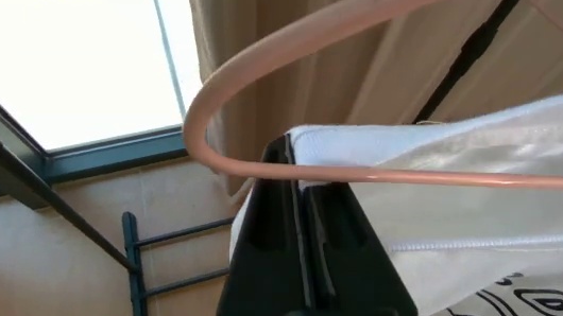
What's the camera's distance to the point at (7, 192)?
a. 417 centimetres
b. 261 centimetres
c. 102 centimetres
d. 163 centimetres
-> c
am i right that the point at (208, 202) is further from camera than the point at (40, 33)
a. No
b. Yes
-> b
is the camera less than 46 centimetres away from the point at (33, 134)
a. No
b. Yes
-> a
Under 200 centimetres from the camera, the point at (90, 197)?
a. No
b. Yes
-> b
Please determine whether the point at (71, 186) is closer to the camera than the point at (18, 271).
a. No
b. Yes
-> a
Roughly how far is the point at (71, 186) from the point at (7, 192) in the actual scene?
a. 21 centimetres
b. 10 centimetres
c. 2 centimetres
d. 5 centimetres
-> a
